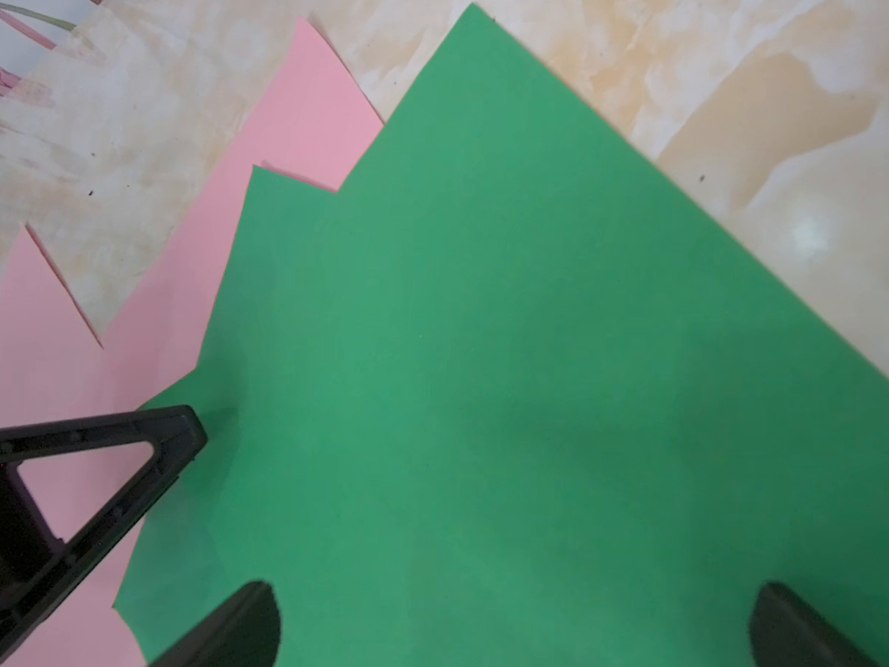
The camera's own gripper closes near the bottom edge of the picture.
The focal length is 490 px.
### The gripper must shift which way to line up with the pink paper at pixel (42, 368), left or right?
Left, I think.

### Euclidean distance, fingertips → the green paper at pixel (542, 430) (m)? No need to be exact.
About 0.04 meters straight-line.

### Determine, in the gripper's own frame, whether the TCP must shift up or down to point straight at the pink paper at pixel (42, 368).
Move the gripper down.

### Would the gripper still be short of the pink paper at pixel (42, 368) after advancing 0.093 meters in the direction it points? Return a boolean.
True

